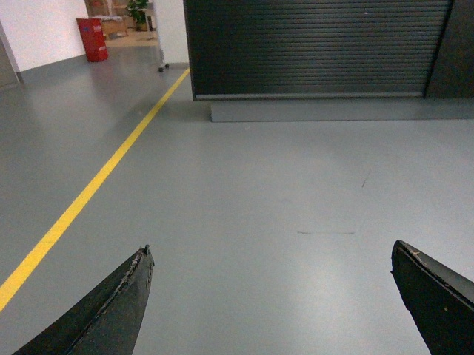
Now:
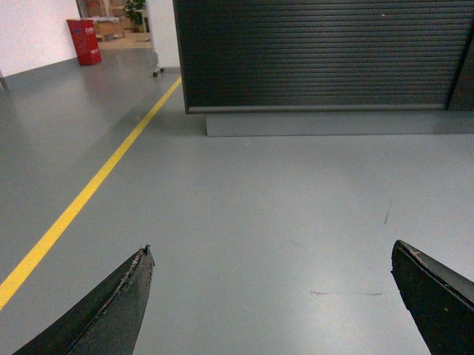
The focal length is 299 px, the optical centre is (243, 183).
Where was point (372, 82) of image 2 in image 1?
[360, 72]
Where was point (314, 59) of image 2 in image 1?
[308, 52]
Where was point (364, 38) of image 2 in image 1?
[351, 34]
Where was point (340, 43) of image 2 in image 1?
[330, 37]
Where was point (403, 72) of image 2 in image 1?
[386, 63]
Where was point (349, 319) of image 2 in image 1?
[330, 250]
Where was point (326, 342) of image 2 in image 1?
[312, 264]
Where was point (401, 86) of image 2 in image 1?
[384, 76]
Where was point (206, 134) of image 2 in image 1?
[211, 121]
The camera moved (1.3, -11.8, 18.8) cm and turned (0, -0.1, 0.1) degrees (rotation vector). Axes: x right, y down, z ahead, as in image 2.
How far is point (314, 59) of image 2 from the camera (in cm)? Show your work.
Same point in image 1: (308, 52)
Lens distortion: small
Corrected for the turn = (308, 52) rotated by (0, 0.1, -0.1) degrees = (308, 52)
Parallax in y = 52 - 59 = -7 px, too small to triangulate
Estimated depth ≈ 138.8 cm
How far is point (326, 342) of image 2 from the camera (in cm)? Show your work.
Same point in image 1: (312, 264)
Lens distortion: small
Corrected for the turn = (312, 264) rotated by (0, 0.1, -0.1) degrees = (313, 264)
Parallax in y = 264 - 342 = -78 px
Pixels from centre = 264 - 183 = 81 px
Depth = (focal length · move down - pixels from centre · move ahead) / parallax = (299 · (-11.8) - 81 · 18.8) / (-78) = (-3528.2 - 1522.8) / (-78) = -5051 / (-78) = 64.8 cm
